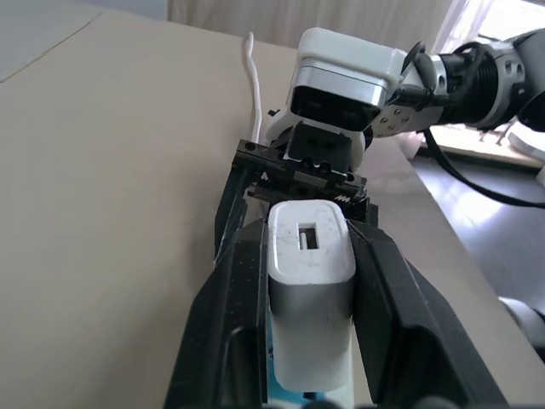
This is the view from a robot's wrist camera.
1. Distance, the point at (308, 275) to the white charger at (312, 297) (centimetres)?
0.5
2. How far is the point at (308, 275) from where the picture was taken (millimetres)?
80
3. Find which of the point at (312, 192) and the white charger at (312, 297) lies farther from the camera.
point at (312, 192)
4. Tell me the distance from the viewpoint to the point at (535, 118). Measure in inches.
10.8
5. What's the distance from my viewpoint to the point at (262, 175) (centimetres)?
20.0
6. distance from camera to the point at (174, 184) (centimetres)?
25.3
